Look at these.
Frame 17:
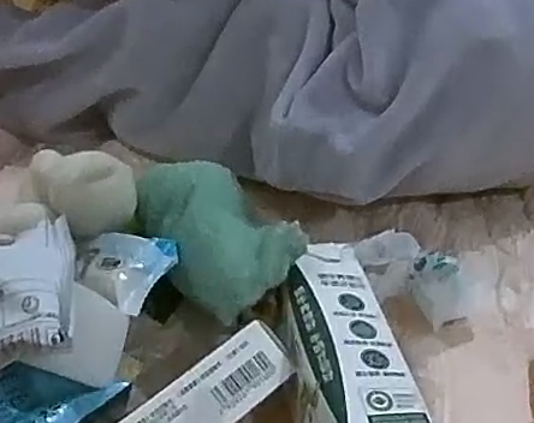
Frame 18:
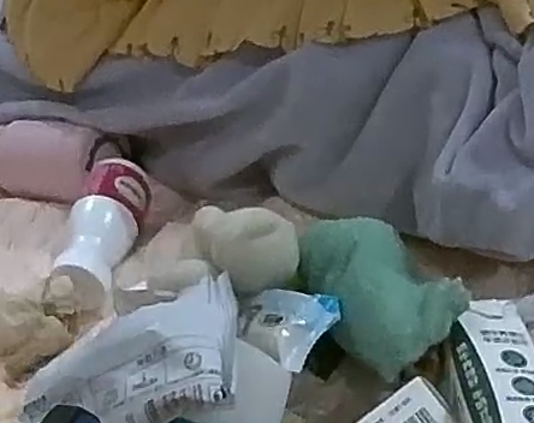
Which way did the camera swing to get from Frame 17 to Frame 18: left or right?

Left

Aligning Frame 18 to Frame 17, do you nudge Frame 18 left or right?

Left

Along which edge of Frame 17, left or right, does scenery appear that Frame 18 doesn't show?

Right

